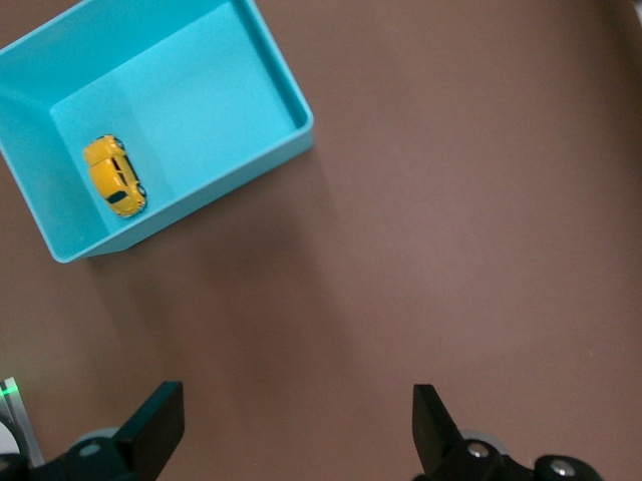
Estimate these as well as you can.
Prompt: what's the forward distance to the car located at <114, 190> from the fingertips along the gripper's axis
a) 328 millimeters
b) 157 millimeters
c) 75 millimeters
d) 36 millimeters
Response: a

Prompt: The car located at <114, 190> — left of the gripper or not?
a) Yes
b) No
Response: a

